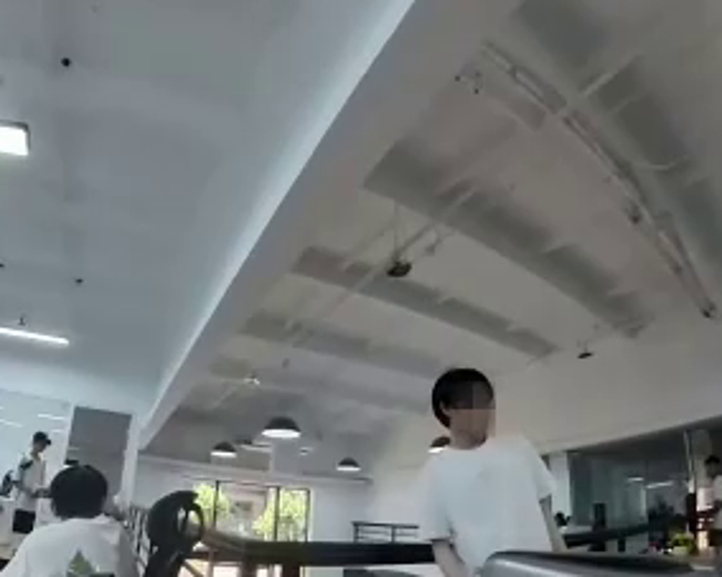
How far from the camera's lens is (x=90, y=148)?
2641 mm

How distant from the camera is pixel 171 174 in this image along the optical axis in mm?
3050

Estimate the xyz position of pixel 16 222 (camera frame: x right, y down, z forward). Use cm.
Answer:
(-342.3, -92.9, 302.4)

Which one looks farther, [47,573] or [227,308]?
[227,308]

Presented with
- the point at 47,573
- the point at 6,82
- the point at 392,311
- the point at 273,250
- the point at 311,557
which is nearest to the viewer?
the point at 47,573

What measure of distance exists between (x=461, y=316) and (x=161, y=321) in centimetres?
427.3

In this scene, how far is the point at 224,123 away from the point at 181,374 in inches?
80.59

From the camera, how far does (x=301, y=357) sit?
6314mm

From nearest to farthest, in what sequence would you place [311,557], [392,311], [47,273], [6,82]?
[311,557], [6,82], [47,273], [392,311]

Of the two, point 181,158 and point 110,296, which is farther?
point 110,296

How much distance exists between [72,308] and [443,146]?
5029mm

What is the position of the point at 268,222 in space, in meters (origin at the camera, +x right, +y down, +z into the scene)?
(-0.344, -0.263, 1.487)

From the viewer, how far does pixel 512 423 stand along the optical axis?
22.898 feet

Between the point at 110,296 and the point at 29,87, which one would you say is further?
the point at 110,296

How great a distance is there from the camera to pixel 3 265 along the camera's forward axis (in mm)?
3475

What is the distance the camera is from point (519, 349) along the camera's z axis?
6.397m

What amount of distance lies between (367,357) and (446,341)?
1281 mm

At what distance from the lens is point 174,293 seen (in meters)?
4.539

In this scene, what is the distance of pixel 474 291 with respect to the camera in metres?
5.214

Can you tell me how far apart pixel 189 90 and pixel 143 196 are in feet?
3.878

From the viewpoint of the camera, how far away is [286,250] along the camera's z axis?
1631 millimetres

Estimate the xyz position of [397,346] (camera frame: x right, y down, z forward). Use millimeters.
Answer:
(618, 935, 6475)

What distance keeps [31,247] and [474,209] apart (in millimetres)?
4639
